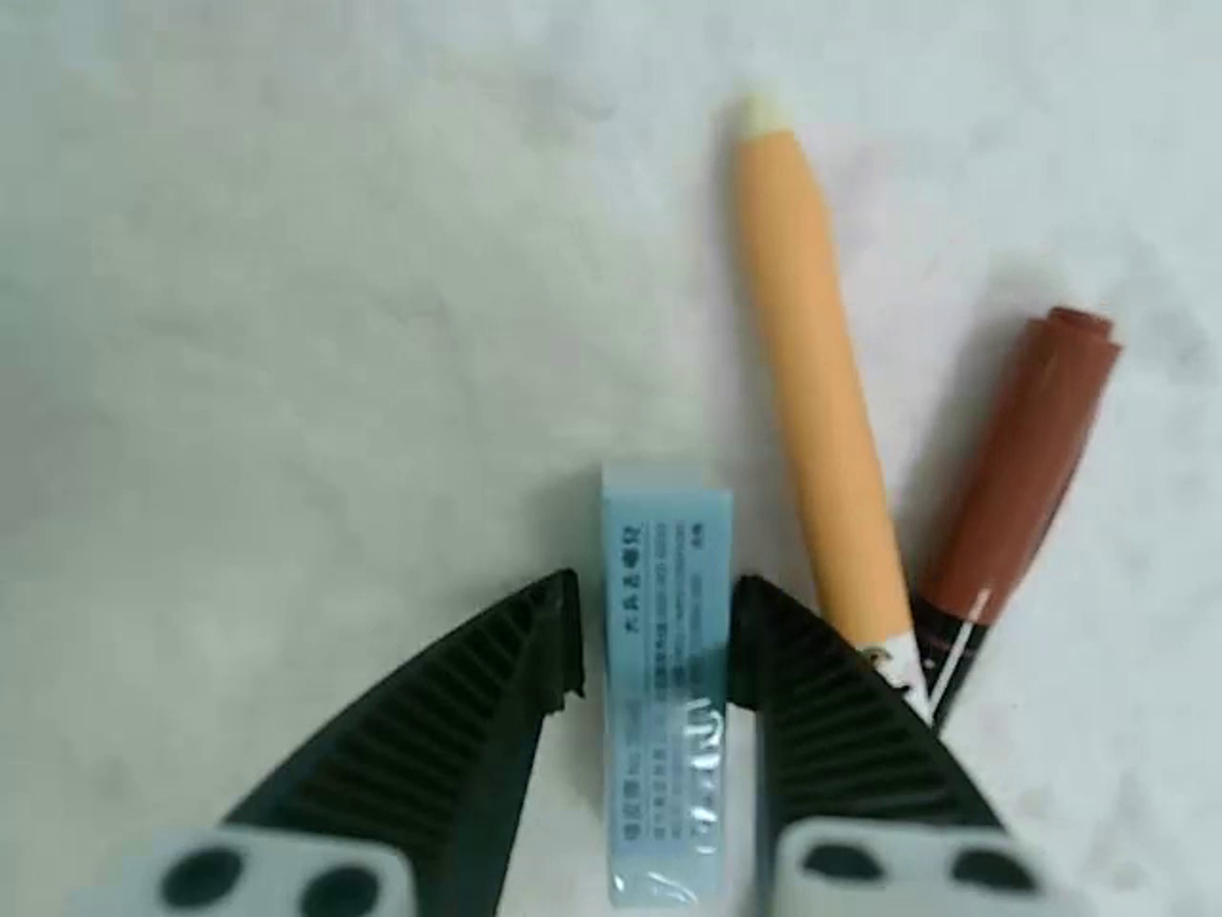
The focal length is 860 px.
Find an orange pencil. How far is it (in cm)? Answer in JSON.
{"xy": [816, 381], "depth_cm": 12.4}
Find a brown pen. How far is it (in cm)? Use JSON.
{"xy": [1012, 478], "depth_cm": 12.9}
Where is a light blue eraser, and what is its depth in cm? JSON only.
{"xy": [669, 726], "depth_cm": 12.2}
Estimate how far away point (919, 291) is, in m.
0.127
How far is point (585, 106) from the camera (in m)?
0.120
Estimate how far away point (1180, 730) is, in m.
0.144
